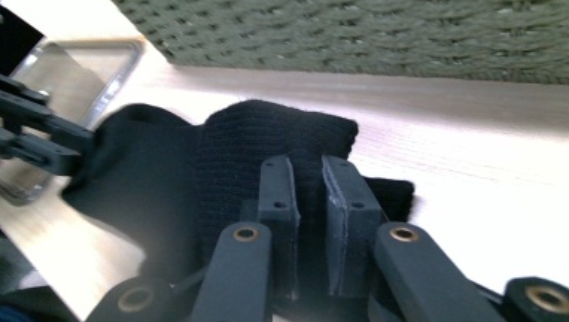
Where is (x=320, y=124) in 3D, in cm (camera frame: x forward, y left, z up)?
(12.3, -1.4, 1.4)

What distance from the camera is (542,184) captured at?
0.126 m

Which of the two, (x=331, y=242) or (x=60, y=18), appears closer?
(x=331, y=242)

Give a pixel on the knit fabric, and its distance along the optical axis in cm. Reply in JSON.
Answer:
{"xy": [259, 140], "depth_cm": 12.9}

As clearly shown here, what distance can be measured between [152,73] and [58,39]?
28.0 cm

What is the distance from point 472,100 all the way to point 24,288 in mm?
465

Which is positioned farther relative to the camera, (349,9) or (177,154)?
(177,154)

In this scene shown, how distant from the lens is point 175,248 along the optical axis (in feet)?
0.590

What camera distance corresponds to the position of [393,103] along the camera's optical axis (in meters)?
0.171

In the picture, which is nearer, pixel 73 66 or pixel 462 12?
pixel 462 12

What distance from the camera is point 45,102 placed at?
286 mm

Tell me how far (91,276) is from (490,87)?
25.5 cm

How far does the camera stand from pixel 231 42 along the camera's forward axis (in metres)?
0.223

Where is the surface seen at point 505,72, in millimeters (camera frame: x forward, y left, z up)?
(146, -99, 40)

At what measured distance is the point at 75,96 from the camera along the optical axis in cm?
35.7

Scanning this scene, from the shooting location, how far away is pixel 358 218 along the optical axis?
0.245ft

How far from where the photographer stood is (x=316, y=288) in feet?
0.301

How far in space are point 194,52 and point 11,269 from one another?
57.80 inches
